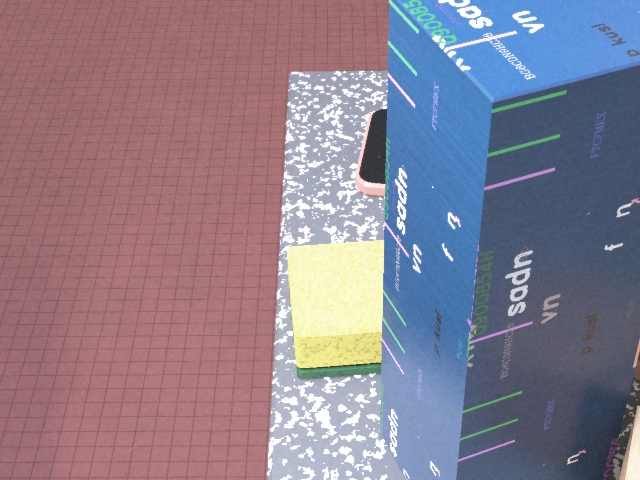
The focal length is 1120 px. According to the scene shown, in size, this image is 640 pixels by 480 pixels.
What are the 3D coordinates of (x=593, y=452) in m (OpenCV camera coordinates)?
(0.105, 0.082, 0.432)

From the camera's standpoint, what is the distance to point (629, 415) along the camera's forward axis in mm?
488

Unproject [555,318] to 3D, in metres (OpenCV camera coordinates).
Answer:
(0.078, 0.026, 0.369)

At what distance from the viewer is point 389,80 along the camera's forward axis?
1.194ft

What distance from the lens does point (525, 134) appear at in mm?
311

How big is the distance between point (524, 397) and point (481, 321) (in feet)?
0.17

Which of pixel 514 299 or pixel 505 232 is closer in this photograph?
pixel 505 232

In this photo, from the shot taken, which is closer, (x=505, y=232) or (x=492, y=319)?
(x=505, y=232)

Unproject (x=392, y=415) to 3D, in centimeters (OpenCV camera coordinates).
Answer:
(3.0, 7.2, 45.9)

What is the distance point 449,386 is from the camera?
387 millimetres

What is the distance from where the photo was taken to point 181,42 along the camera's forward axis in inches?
77.58

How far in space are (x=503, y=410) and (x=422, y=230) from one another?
0.07 metres

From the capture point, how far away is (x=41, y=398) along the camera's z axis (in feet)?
4.45

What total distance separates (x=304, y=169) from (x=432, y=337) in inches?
9.87

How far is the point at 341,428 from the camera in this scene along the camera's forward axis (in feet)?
1.59

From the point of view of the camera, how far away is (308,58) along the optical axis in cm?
192.2

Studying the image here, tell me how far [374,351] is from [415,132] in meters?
0.17

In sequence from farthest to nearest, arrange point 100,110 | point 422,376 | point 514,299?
point 100,110 > point 422,376 > point 514,299

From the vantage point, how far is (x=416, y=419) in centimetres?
43.1

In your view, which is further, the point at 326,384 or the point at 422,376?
the point at 326,384

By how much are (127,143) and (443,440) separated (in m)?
1.40

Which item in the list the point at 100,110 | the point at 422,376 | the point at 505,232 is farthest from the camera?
the point at 100,110
